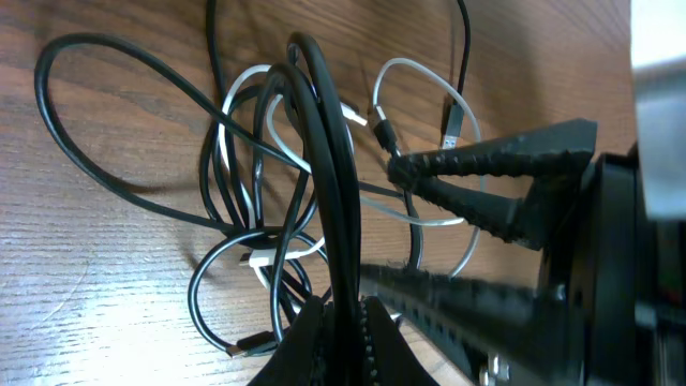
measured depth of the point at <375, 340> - 6.8 cm
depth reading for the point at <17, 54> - 15.5 cm
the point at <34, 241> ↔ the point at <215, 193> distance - 8.8 cm
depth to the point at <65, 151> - 16.8 cm
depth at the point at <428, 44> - 28.9 cm
